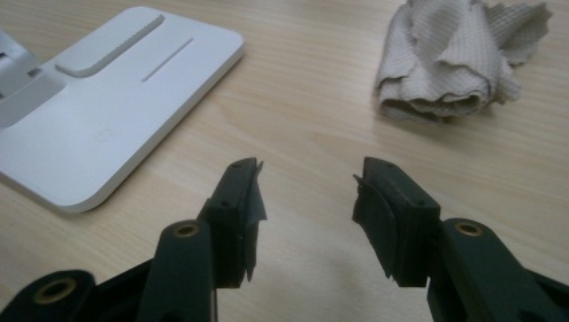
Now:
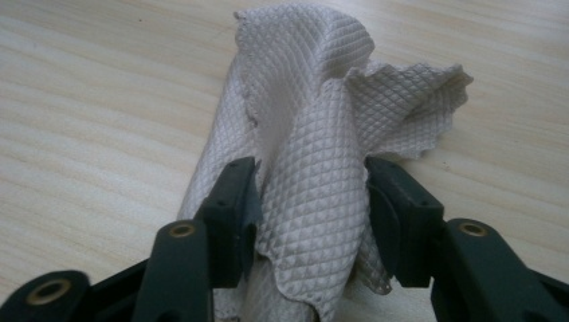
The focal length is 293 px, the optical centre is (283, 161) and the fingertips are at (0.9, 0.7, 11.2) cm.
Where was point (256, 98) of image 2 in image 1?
[417, 27]
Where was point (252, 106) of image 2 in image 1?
[414, 32]
